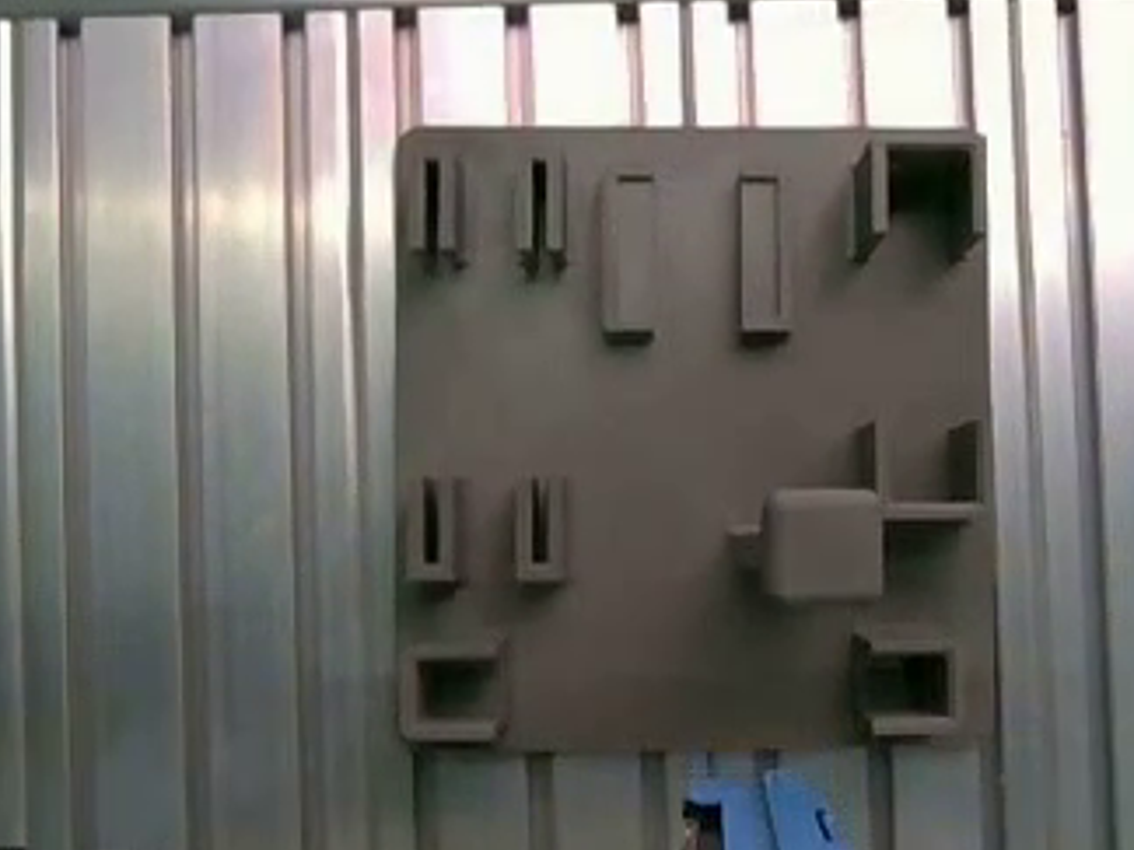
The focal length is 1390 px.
- I'm curious how wide the grey fixture plate at x=673, y=334 is.
- about 0.199 m
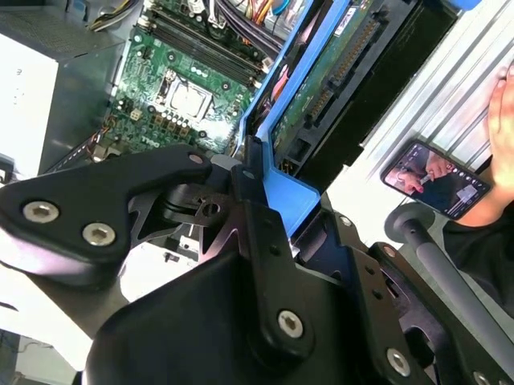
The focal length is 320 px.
- I'm curious how wide the phone is.
- about 0.080 m
